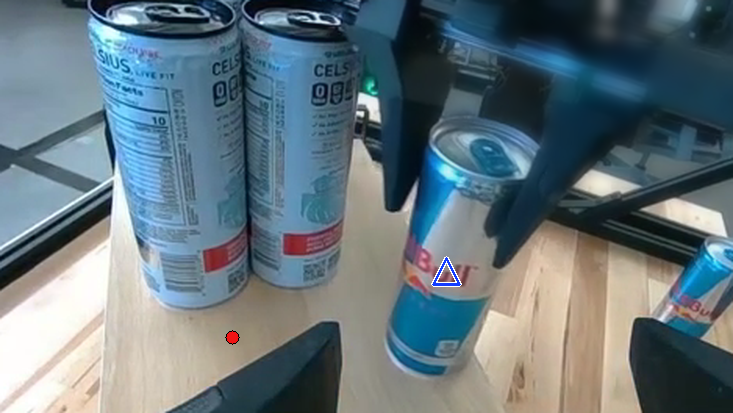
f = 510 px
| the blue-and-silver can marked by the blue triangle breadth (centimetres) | 4.2 |
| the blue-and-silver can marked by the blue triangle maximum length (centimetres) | 14.2 |
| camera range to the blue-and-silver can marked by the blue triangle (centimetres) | 23.6 |
